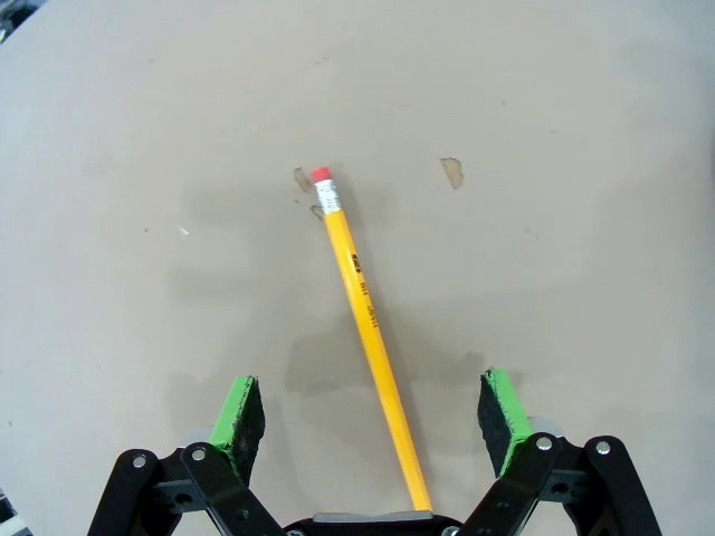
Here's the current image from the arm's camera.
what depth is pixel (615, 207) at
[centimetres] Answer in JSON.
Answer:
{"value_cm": 14.8}
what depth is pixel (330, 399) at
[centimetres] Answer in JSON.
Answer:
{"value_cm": 16.3}
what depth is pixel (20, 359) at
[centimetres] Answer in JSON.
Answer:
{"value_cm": 17.0}
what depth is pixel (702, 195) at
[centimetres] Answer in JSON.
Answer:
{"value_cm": 14.5}
